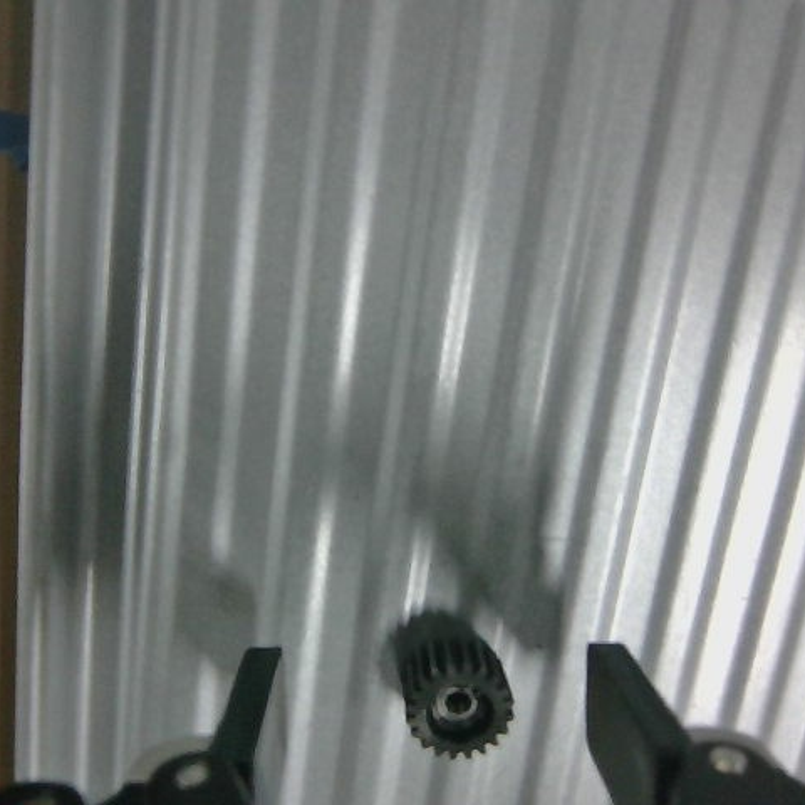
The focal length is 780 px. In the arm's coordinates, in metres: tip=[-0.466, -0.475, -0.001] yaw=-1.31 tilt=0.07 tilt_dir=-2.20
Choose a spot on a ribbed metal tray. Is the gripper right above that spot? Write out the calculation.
Ribbed metal tray: at (339, 337)
Spot straight below the gripper: (433, 683)
Error right in the picture ≈ -0.017 m
Error up in the picture ≈ 0.072 m
Picture right, in the arm's axes = (cos(yaw), sin(yaw)) = (cos(-1.31), sin(-1.31)) = (0.258, -0.966)
Picture up, in the arm's axes = (-sin(yaw), cos(yaw)) = (0.966, 0.258)
Move = error right * picture right + error up * picture up = -0.017 * (0.258, -0.966) + 0.072 * (0.966, 0.258) = (0.065, 0.035) m
New position = tip + move = (-0.466, -0.475) + (0.065, 0.035) = (-0.401, -0.440) m
Length of the move = sqrt(0.065^2 + 0.035^2) = 0.074 m
Lined up (within 0.02 m)? 0.074 >= 0.02, so no
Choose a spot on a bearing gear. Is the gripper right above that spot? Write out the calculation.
Bearing gear: at (455, 705)
Spot straight below the gripper: (433, 683)
Error right in the picture ≈ 0.004 m
Error up in the picture ≈ -0.004 m
Picture right, in the arm's axes = (cos(yaw), sin(yaw)) = (cos(-1.31), sin(-1.31)) = (0.258, -0.966)
Picture up, in the arm's axes = (-sin(yaw), cos(yaw)) = (0.966, 0.258)
Move = error right * picture right + error up * picture up = 0.004 * (0.258, -0.966) + (-0.004) * (0.966, 0.258) = (-0.003, -0.005) m
New position = tip + move = (-0.466, -0.475) + (-0.003, -0.005) = (-0.469, -0.480) m
Length of the move = sqrt((-0.003)^2 + (-0.005)^2) = 0.006 m
Lined up (within 0.02 m)? 0.006 < 0.02, so yes
